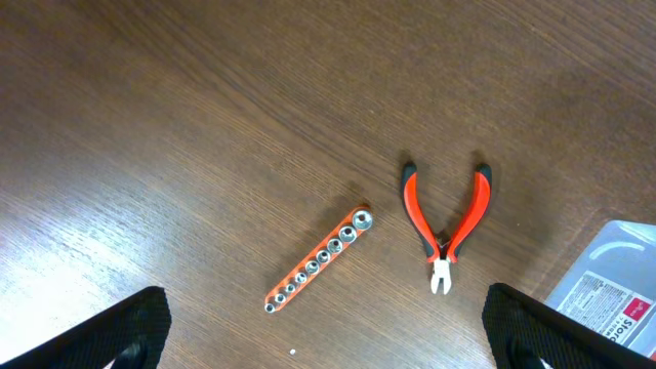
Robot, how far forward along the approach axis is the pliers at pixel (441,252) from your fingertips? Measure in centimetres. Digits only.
14.8
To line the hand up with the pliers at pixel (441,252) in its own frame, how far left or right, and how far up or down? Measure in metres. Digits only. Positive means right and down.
+0.092, +0.096
